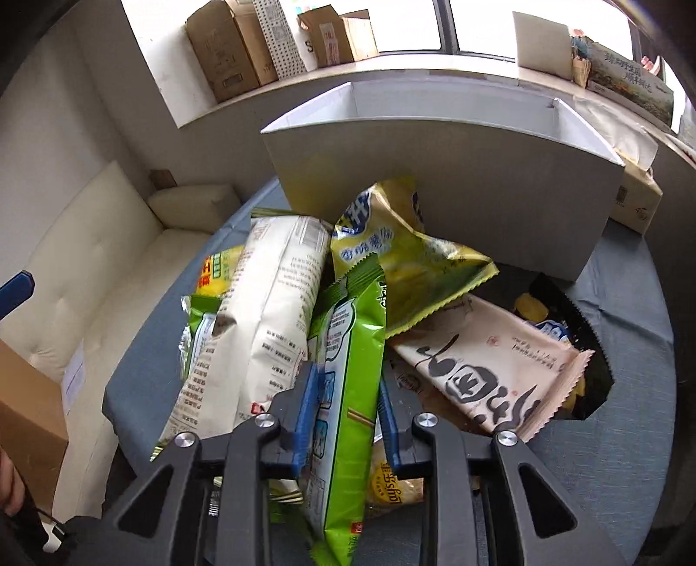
the white box at (435, 183) depth estimate (centimetres): 17.1
front-most of the pale pink packet at (491, 370), the surface at (437, 289): pale pink packet at (491, 370)
estimated depth of the green packet at (348, 392) (centimetres): 9.2
the surface at (362, 356) camera distance (centimetres): 9.9
the surface at (368, 75) range from camera (centimetres): 32.9
the surface at (234, 262) camera depth (centimetres): 25.0
